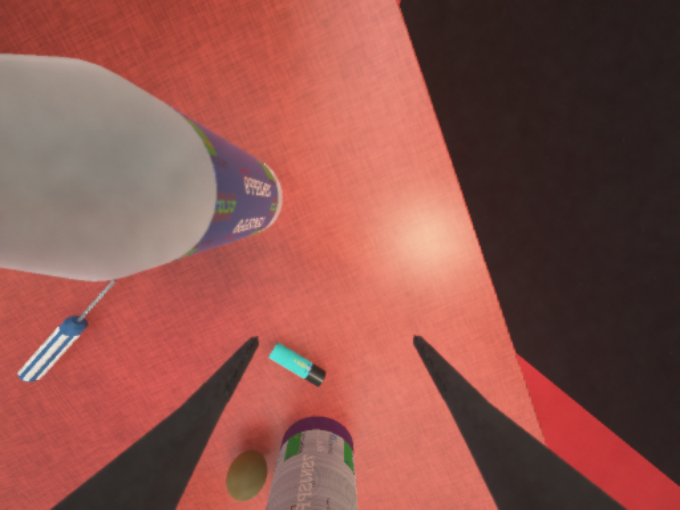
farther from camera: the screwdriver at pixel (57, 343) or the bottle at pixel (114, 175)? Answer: The screwdriver
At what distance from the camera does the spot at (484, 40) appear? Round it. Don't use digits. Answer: Forty-three centimetres
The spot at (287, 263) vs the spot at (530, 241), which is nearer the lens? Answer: The spot at (287, 263)
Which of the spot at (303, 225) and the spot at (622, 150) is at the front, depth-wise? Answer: The spot at (303, 225)
